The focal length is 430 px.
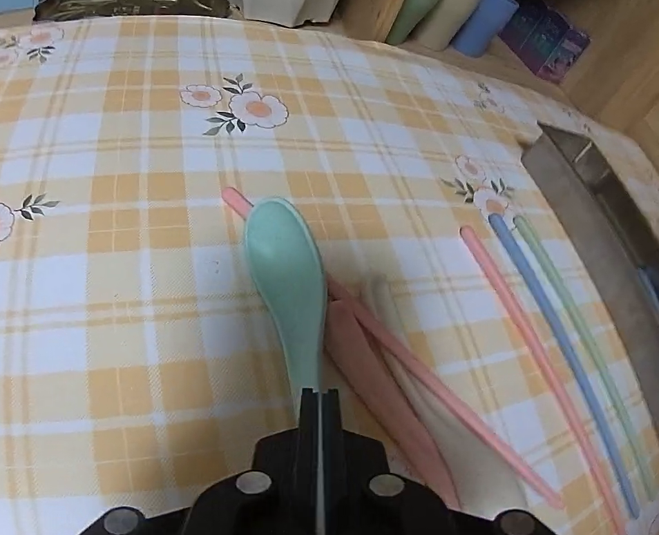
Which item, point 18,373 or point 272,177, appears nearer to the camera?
point 18,373

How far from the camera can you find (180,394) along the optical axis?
0.493 feet

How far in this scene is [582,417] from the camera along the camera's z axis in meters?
0.209

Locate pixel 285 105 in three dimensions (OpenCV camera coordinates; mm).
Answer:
(-29, -109, 269)

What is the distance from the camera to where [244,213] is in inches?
8.14

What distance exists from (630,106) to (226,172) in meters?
0.678

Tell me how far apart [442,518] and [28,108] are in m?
0.287

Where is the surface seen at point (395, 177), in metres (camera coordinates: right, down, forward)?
(0.042, -0.057, 0.263)

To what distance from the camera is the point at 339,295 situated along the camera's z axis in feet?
0.650

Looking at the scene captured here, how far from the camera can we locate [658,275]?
291 millimetres

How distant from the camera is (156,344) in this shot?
6.20 inches

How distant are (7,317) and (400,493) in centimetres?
16.4

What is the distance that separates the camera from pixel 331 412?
0.339 feet

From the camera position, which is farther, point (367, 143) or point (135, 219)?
point (367, 143)

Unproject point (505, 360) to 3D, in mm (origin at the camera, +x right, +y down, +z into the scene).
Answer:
(96, 49, 212)

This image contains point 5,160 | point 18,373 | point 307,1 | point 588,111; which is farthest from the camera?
point 588,111

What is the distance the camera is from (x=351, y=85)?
0.312 meters

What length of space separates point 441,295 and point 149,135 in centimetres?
18.4

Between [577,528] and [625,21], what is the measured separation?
688mm

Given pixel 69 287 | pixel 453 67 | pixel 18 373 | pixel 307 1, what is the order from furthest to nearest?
1. pixel 453 67
2. pixel 307 1
3. pixel 69 287
4. pixel 18 373

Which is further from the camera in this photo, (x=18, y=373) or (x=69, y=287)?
(x=69, y=287)

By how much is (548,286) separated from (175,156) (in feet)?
0.805

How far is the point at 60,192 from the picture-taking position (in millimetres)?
179
